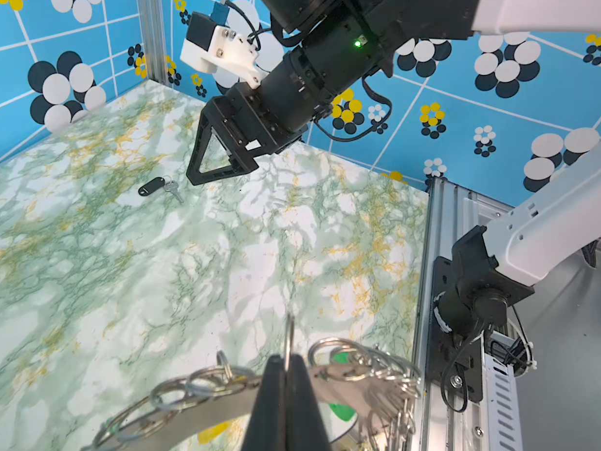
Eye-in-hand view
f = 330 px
**Pixel [3, 354] is how far from the camera (cm)? Number only.**
36.4

**What's the range from the camera to pixel [437, 347] (cm)? Number only.**
47.9

**Please compute the straight-line distance between pixel [3, 354] and pixel [72, 58]. In cm, please. Number only.**
49.9

**Work out how far pixel [380, 172] is from the camera's viewpoint. In cm, please. Number only.**
77.0

**Is pixel [355, 328] less than 110 centimeters from the camera? Answer yes or no.**
yes

**Quick one: depth of pixel [72, 58] (cm)? Number only.**
57.8

**Please tell me whether pixel [410, 223] or pixel [69, 393] is farther from the camera.**
pixel [410, 223]

**What's the straight distance from pixel [355, 328] over to pixel [69, 393] (cm)? Number only.**
34.7

